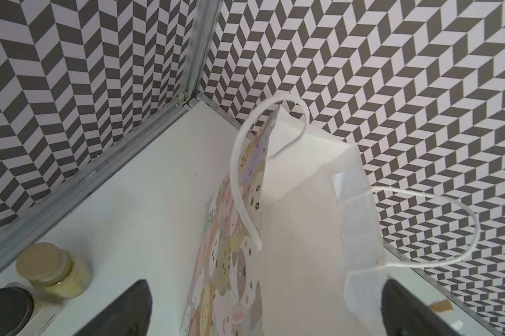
Could the gripper sweep through the whole right half of the photo and hit the small yellow bottle near (53, 270)?
No
Viewed in portrait after a clockwise quarter-turn, does the small yellow bottle near (53, 270) lie toward the top or bottom?
Top
